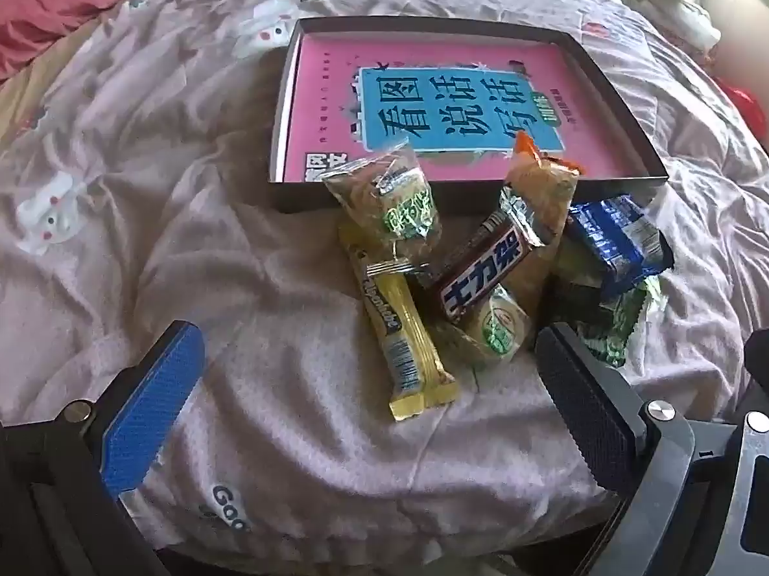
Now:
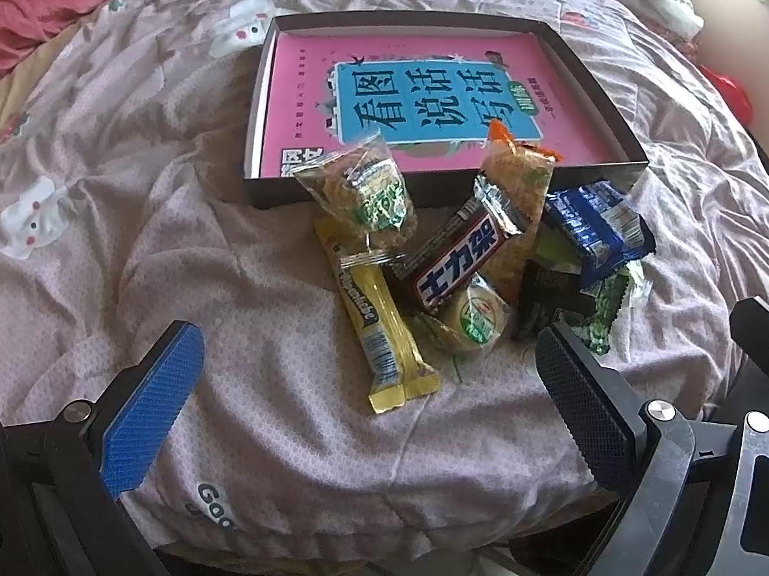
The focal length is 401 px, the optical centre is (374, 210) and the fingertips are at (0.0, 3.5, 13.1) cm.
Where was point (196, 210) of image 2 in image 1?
[218, 212]
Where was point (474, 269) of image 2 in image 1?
[497, 281]
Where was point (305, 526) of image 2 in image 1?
[319, 530]
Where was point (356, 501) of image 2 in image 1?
[371, 507]
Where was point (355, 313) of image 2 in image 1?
[378, 321]
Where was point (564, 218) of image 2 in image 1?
[586, 232]
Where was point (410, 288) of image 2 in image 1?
[434, 297]
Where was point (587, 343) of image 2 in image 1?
[604, 355]
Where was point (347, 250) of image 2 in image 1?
[373, 258]
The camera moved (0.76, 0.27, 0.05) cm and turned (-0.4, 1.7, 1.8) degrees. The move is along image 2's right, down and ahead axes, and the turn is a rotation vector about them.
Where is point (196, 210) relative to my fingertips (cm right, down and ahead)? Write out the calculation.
Match in image 1: (218, 212)
Lens distortion: small
With the camera's turn undone = (218, 212) rotated by (0.4, -1.7, -1.8) degrees = (204, 214)
Disparity in x = 204 - 196 = 8 px, too small to triangulate
Depth by eye: about 22.9 cm
Right of the camera: about -10.9 cm
Down from the camera: about 0.0 cm
From the fingertips = (right, down, depth) - fingertips = (-10.9, 0.0, 22.9) - (0.0, 3.5, 13.1) = (-10.9, -3.5, 9.8) cm
Between the fingers? no
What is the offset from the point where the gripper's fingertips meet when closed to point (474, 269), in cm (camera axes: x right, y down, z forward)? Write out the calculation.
Match in image 1: (497, 281)
Lens distortion: too large to triangulate
Depth by eye: about 20.4 cm
Right of the camera = (x - centre x) * depth / focal length = (474 - 374) * 20.4 / 401 = 5.1 cm
Down from the camera = (y - centre y) * depth / focal length = (269 - 210) * 20.4 / 401 = 3.0 cm
From the fingertips = (right, down, depth) - fingertips = (5.1, 3.0, 20.4) - (0.0, 3.5, 13.1) = (5.1, -0.5, 7.3) cm
Between the fingers? no
